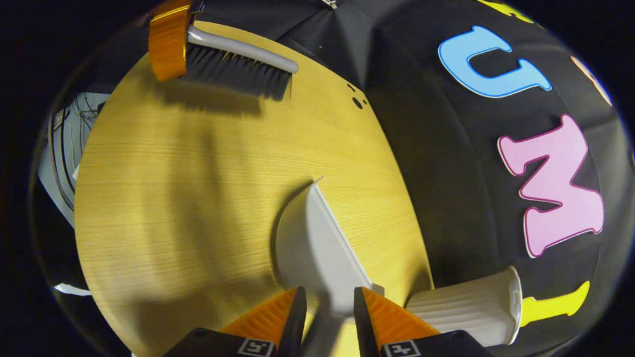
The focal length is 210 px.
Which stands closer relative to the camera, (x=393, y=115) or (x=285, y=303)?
(x=285, y=303)

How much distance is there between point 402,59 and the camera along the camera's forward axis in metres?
0.595

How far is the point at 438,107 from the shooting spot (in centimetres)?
54.2

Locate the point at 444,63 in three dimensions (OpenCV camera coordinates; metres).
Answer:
(0.392, -0.443, 0.465)

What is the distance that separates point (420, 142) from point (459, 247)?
421mm

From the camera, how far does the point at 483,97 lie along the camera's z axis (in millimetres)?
404

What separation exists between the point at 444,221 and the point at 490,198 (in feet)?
0.610

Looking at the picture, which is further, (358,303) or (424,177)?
(424,177)

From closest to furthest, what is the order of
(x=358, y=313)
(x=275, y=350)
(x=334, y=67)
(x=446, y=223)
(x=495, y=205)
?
1. (x=275, y=350)
2. (x=358, y=313)
3. (x=495, y=205)
4. (x=446, y=223)
5. (x=334, y=67)

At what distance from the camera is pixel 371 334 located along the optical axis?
0.224ft

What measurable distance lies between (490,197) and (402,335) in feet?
1.877

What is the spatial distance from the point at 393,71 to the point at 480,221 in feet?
2.184

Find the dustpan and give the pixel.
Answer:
(311, 249)

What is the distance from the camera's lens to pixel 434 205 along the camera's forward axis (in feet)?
1.953

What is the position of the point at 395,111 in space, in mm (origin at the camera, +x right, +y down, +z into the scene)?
(283, -291, 686)

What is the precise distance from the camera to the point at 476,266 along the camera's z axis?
1.481 feet

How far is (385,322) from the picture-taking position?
0.078 m

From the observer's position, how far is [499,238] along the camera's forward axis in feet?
1.289
